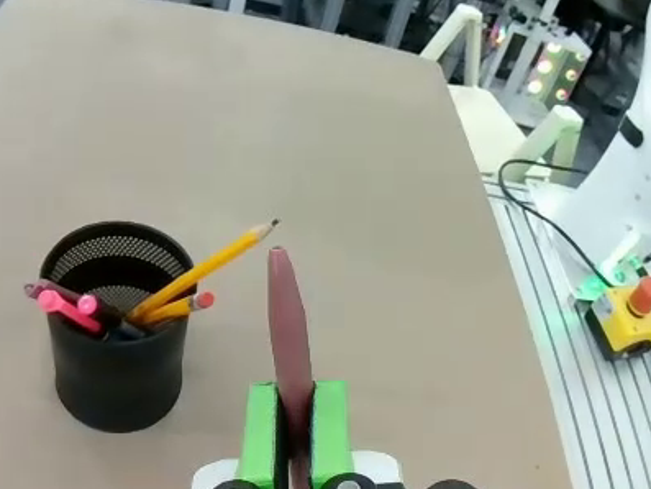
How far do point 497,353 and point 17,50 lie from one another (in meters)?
0.59

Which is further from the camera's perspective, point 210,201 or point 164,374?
point 210,201

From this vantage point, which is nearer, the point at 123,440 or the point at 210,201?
the point at 123,440

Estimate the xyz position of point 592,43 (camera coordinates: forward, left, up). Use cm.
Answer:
(330.6, -166.5, 124.5)

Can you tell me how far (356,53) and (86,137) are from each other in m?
0.40

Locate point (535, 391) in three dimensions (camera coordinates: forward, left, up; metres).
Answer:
(0.450, -0.170, -0.117)

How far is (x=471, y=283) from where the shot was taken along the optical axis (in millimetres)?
517

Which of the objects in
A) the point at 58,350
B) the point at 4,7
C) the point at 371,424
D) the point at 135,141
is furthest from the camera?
the point at 4,7

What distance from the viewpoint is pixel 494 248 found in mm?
559

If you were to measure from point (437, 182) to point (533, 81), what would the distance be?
8.197 ft

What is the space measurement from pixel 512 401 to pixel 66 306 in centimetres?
33.3

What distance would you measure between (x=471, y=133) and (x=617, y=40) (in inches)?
134.20

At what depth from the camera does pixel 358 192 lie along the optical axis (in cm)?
56.0

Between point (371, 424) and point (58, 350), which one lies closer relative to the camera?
point (58, 350)

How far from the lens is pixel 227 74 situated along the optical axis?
64.6 cm

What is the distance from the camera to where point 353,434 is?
38.5cm

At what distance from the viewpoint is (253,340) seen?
41.5cm

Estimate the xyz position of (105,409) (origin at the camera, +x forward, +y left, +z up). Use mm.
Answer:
(318, 126, -95)

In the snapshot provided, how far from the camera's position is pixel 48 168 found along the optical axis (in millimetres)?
475

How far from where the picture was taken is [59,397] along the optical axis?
1.118ft

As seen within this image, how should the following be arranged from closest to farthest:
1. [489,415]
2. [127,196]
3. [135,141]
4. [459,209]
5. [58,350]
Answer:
1. [58,350]
2. [489,415]
3. [127,196]
4. [135,141]
5. [459,209]

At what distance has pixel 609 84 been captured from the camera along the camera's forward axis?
3670mm

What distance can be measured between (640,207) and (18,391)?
73.0 centimetres
